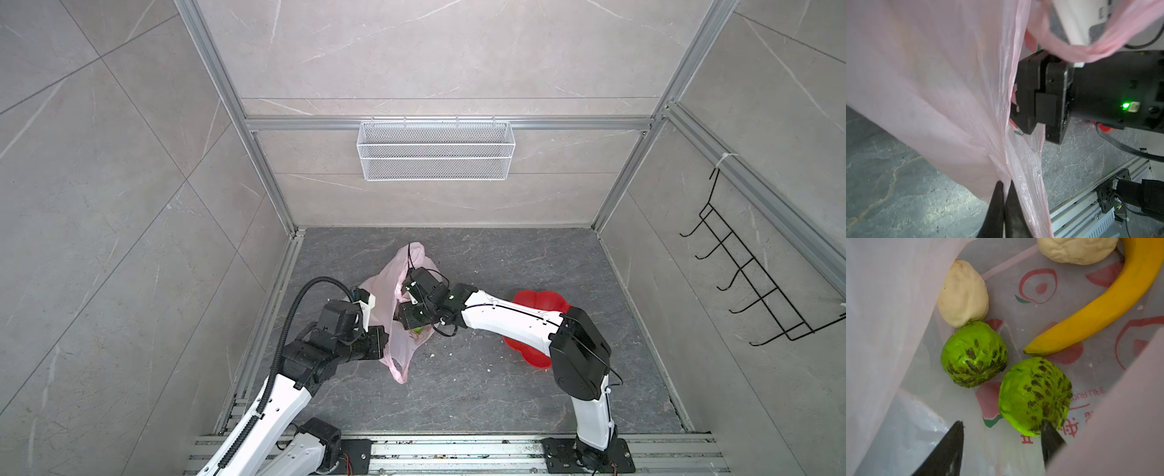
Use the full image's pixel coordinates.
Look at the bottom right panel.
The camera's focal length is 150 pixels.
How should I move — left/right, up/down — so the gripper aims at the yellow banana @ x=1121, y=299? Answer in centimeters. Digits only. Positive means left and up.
(-12.3, 5.8)
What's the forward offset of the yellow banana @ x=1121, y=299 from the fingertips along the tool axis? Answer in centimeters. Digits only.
9.1
